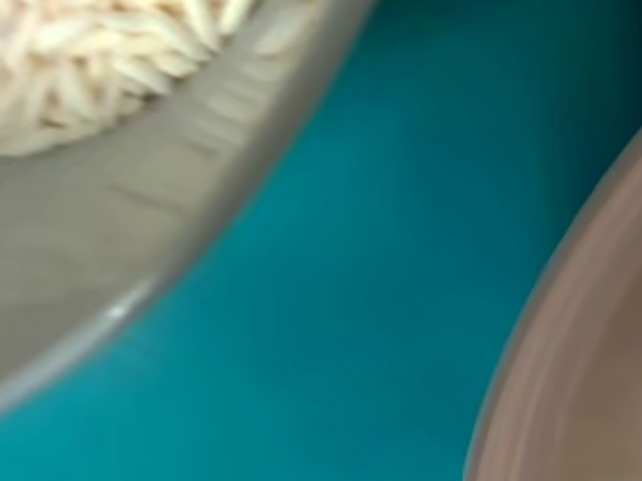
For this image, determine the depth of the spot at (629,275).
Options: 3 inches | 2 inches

3 inches

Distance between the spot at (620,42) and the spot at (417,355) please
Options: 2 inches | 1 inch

2 inches

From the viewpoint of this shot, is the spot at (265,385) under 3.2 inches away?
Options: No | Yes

No

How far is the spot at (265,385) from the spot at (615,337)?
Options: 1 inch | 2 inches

2 inches

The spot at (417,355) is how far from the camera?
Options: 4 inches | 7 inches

4 inches

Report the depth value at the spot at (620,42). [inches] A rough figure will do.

3 inches.

